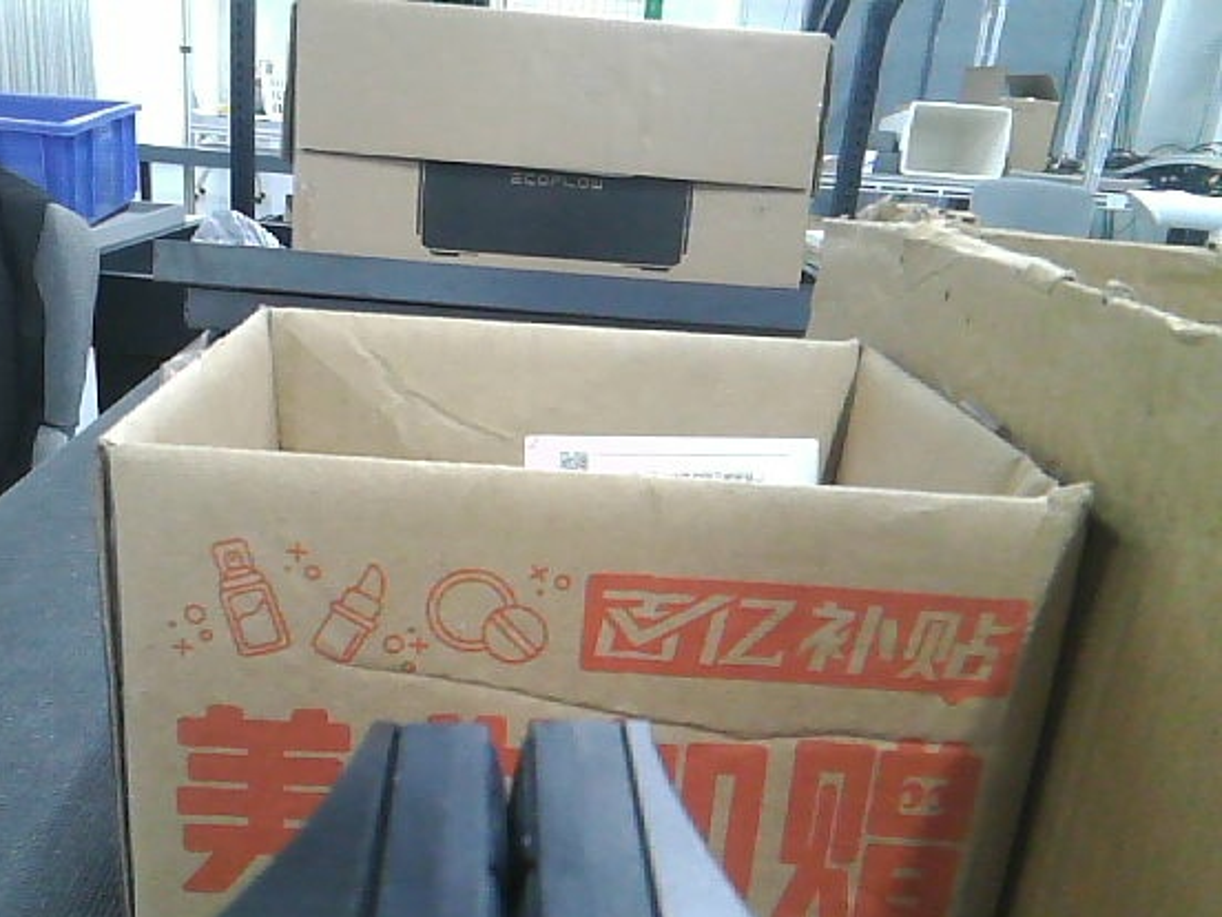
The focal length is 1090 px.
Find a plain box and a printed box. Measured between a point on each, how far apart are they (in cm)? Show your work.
Plain box: at (1112, 577), depth ≈ 21.8 cm
Printed box: at (581, 667), depth ≈ 22.9 cm
Offset in the image plane ≈ 10.6 cm
Depth offset = 22.9 - 21.8 = 1.1 cm
Distance = √(offset in the image plane² + depth offset²) = √(10.6² + 1.1²) = 10.7 cm
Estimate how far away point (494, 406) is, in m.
0.380
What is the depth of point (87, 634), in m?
0.474
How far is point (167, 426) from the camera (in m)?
0.263
